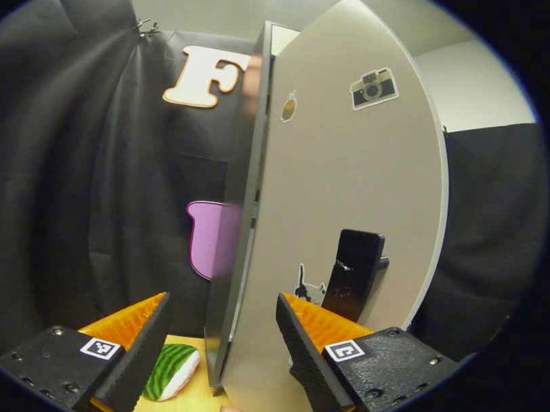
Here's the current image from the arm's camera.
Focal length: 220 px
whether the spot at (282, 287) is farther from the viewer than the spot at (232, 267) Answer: No
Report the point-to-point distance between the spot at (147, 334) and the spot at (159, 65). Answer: 83.6 centimetres
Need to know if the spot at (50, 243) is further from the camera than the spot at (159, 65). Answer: No
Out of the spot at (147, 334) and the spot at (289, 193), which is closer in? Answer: The spot at (147, 334)
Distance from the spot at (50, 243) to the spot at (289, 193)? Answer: 46.7 centimetres
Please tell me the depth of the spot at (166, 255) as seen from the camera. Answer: 59.9 centimetres
